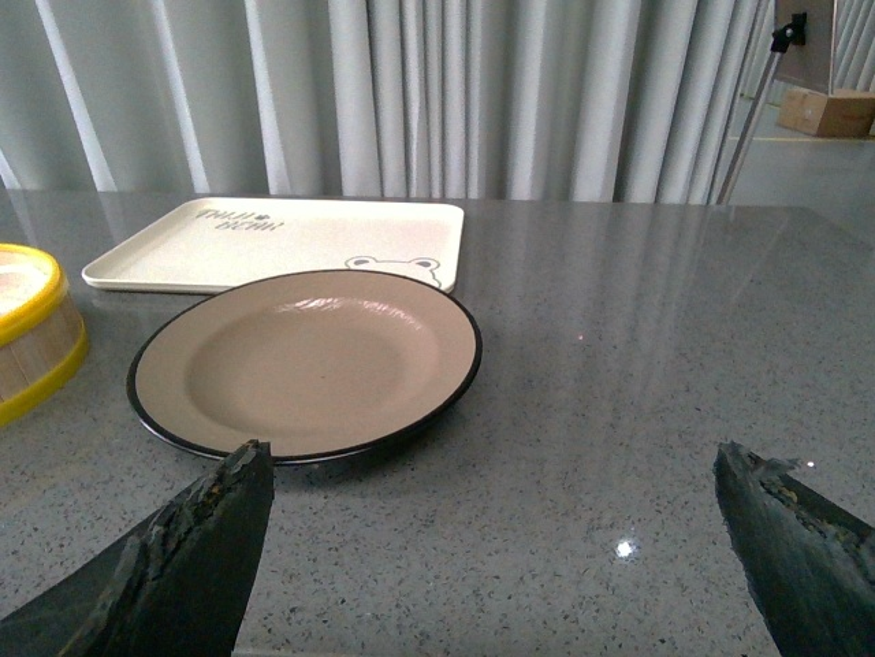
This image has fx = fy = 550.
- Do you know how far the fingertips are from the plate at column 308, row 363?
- 11.9 inches
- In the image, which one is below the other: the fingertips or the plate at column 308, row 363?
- the fingertips
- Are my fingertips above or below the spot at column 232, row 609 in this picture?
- above
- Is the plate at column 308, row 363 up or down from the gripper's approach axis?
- down
